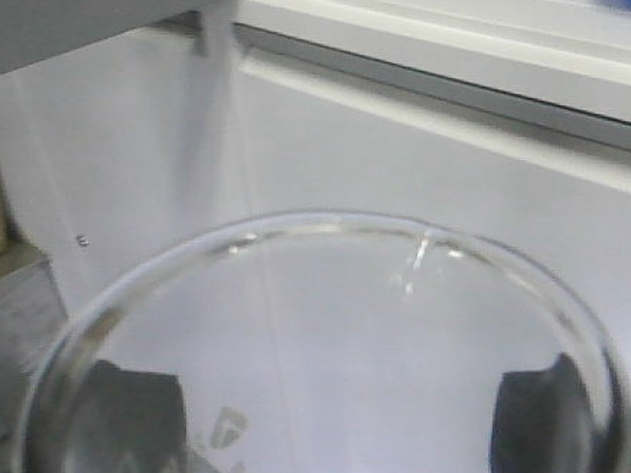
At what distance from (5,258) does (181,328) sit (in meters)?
1.273

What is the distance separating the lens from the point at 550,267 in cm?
50.3

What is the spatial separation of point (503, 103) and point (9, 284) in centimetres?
101.7

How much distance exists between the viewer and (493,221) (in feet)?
1.769

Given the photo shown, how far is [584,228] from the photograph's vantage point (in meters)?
0.487

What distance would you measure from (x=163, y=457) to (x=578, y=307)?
0.065 metres

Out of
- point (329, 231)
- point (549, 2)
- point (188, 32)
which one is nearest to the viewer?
point (329, 231)

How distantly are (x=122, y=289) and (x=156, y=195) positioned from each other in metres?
0.800

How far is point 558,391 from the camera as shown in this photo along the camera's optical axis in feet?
0.323

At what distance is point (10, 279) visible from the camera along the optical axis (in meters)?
1.254

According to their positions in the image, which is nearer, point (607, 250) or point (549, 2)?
point (607, 250)

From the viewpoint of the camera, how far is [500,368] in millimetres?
108

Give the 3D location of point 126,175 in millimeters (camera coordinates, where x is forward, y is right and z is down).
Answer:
(918, -240, -78)

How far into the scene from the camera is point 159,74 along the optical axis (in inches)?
29.77

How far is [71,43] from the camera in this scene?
521 millimetres

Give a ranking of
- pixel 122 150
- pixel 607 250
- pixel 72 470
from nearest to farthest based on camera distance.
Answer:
pixel 72 470
pixel 607 250
pixel 122 150

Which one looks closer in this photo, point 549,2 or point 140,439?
point 140,439

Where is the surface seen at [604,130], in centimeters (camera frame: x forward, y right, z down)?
(45.4, 18.6, -6.9)

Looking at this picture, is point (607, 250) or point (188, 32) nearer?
point (607, 250)

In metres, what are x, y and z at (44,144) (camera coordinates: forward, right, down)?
(1.055, -0.393, -0.133)

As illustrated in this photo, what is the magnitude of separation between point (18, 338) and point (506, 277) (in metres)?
1.340

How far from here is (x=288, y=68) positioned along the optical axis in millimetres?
635

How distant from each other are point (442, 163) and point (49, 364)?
47.6 centimetres
